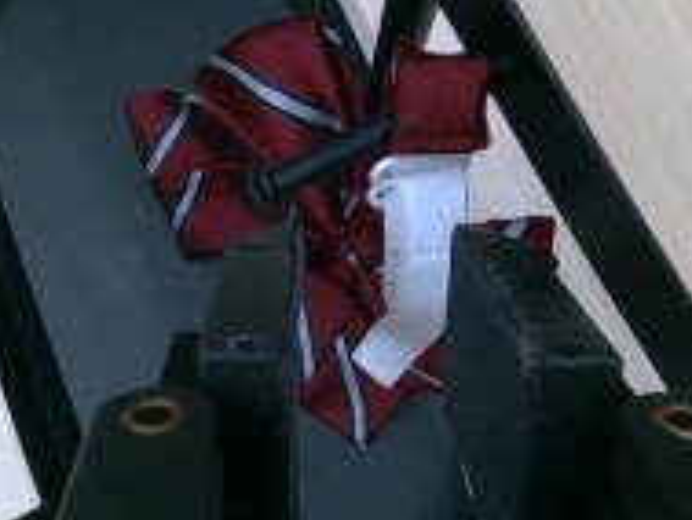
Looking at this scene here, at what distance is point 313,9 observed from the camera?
0.306 m

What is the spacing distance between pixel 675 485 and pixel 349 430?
0.220 metres

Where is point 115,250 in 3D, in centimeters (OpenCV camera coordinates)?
(-8.5, -0.3, 28.7)

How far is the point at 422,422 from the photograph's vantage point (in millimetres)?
287

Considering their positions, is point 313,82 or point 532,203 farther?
point 532,203

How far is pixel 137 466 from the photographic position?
64 mm

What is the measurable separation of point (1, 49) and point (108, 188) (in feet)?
0.233

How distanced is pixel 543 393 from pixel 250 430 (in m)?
0.027

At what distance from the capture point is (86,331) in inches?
11.09

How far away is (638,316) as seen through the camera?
0.120 metres

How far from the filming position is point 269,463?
77 millimetres

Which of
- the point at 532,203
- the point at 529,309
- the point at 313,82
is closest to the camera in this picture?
the point at 529,309

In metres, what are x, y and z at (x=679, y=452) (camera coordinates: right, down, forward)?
(0.027, 0.016, 0.067)

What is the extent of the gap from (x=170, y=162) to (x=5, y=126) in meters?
0.077

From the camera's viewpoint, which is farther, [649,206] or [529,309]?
[649,206]

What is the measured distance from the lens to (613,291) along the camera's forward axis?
4.85 inches

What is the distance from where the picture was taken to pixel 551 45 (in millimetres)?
317
